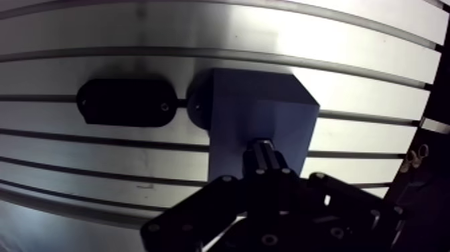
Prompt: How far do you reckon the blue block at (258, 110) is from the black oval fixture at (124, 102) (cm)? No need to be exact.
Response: approximately 13 cm

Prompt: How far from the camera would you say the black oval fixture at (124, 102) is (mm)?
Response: approximately 231 mm

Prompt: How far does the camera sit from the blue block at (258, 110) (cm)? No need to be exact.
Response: approximately 17 cm

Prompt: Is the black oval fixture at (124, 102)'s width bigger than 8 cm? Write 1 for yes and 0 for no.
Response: 0

